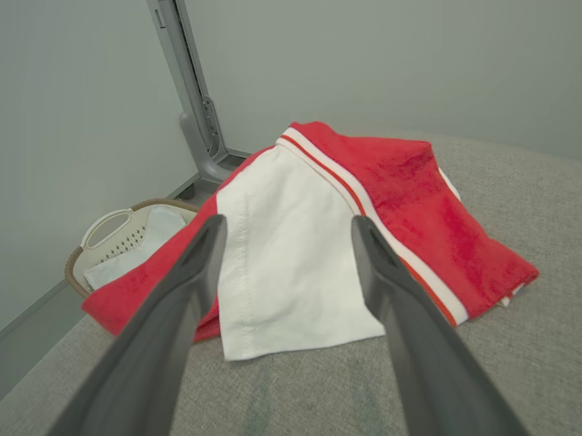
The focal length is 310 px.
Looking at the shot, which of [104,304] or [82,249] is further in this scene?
[82,249]

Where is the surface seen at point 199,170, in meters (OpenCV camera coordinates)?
(-0.252, -0.132, 0.840)

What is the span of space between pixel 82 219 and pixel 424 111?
2.240 ft

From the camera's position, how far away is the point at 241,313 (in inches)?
6.66

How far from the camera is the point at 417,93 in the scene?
22.17 inches

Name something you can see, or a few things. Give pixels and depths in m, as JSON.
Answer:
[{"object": "pale basket", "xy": [112, 233], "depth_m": 0.609}]

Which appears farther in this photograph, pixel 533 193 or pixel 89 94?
pixel 89 94

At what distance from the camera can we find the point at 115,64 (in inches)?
22.10

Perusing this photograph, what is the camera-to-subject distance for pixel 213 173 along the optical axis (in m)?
0.848

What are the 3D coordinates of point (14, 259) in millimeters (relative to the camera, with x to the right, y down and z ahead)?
(-466, 71, 493)

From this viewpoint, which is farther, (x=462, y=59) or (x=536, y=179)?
(x=462, y=59)

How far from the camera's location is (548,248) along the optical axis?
199mm

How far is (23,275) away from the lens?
0.512 m

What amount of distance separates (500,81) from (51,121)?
739 millimetres

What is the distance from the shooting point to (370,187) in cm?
20.0

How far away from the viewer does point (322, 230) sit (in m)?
0.187

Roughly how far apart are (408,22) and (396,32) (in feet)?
0.074
